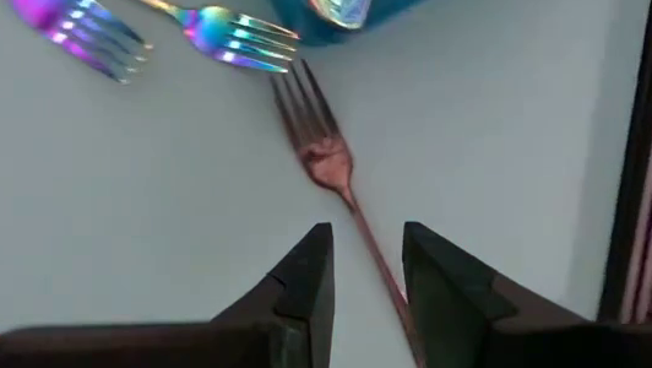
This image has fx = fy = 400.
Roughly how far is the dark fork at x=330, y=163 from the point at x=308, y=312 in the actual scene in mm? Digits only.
148
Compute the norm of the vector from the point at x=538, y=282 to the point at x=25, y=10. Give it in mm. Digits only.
312
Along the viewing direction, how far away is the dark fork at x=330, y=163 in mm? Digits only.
208
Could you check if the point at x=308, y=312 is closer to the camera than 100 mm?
yep
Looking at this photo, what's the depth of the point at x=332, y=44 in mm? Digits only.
207
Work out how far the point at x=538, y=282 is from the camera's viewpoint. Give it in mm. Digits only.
252
